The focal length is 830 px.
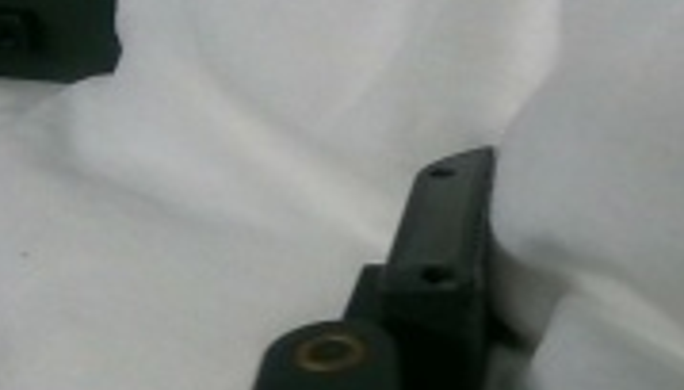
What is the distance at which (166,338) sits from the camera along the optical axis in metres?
0.12

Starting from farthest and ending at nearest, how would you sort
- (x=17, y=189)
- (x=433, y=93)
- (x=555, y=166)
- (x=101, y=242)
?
(x=17, y=189)
(x=101, y=242)
(x=433, y=93)
(x=555, y=166)

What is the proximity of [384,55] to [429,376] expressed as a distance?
0.169ft

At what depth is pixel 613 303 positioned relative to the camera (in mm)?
70

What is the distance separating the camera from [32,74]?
0.18m

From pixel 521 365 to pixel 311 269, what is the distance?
0.137 feet

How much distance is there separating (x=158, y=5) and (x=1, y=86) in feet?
0.16

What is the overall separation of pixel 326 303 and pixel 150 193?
0.04 meters

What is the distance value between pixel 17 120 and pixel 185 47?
46mm

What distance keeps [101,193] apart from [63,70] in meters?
0.04

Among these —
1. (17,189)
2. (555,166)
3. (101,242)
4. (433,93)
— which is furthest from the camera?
(17,189)

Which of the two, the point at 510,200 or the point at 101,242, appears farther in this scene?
the point at 101,242

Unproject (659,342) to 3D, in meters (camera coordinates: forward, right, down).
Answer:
(0.067, 0.027, 0.013)

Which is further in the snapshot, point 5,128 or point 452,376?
point 5,128

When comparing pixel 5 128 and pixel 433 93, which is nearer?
pixel 433 93

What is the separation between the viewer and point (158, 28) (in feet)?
0.51

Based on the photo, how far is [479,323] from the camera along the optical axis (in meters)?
0.08

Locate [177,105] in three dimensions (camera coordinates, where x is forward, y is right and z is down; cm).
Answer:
(14.5, -2.6, -1.5)

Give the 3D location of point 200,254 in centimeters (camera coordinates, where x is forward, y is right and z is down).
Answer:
(12.3, -1.9, 0.8)

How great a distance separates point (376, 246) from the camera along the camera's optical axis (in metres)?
0.11

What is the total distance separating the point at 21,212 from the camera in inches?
5.88

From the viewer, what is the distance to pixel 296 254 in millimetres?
117

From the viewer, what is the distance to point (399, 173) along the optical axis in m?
0.11
